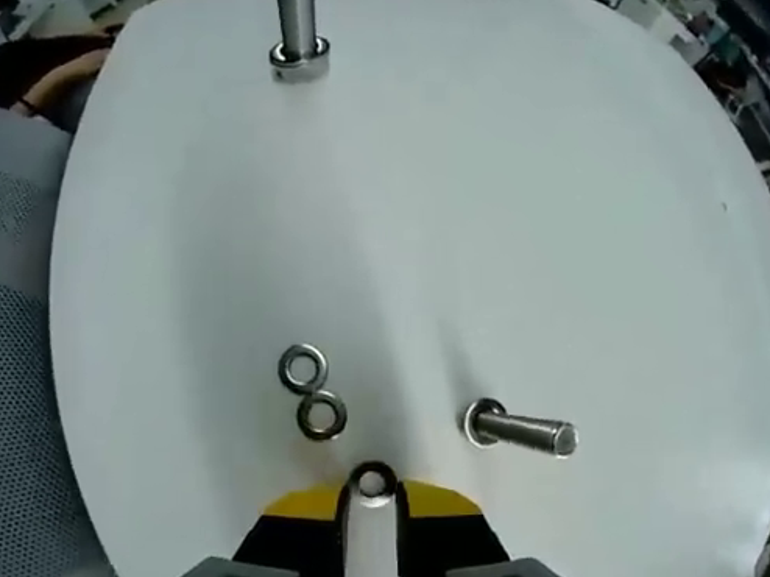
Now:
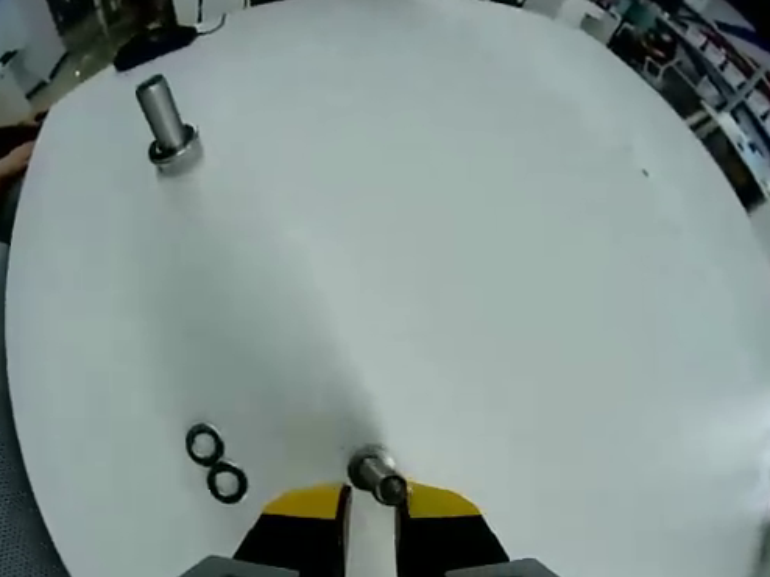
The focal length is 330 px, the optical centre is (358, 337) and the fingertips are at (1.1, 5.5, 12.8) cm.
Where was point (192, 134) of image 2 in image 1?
[322, 47]
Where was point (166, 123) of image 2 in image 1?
[299, 28]
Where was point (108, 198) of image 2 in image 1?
[208, 96]
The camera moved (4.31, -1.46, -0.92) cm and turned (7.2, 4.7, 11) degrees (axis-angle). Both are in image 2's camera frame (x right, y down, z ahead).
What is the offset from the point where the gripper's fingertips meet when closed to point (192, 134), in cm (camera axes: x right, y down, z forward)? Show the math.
Same point in image 1: (322, 47)
Lens distortion: too large to triangulate
Estimated depth: about 16.0 cm
Right of the camera: about -10.5 cm
Down from the camera: about -12.8 cm
From the fingertips = (right, down, depth) - fingertips = (-10.5, -12.8, 16.0) - (1.1, 5.5, 12.8) = (-11.6, -18.3, 3.2) cm
Between the fingers? no
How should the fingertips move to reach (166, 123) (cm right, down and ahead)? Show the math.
Same point in image 1: (299, 28)
Lens distortion: too large to triangulate
Estimated depth: about 13.9 cm
Right of the camera: about -11.3 cm
Down from the camera: about -12.6 cm
From the fingertips = (right, down, depth) - fingertips = (-11.3, -12.6, 13.9) - (1.1, 5.5, 12.8) = (-12.4, -18.1, 1.1) cm
Between the fingers? no
